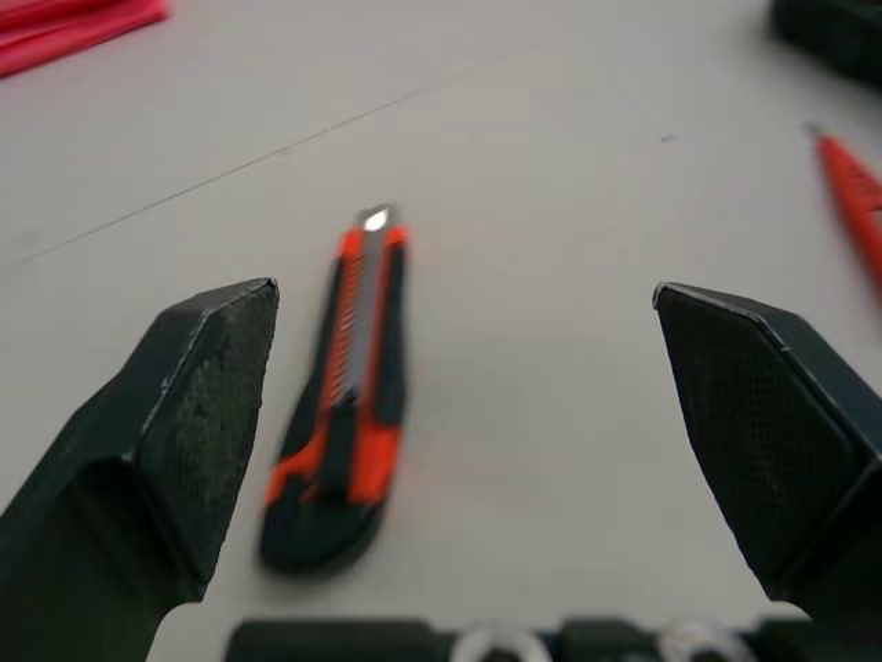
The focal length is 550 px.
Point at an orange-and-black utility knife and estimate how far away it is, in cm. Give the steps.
Location: (346, 400)
Endpoints: (308, 381), (404, 408)
Size in the image = √((404 − 308)² + (408 − 381)²) = 100 px
Physical size ≈ 3.5 cm
Distance from the camera = focal length × physical size / size in the image = 550 × 3.5 / 100 = 19.2 cm
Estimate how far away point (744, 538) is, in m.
0.072
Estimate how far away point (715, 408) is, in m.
0.079
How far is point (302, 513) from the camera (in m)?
0.158
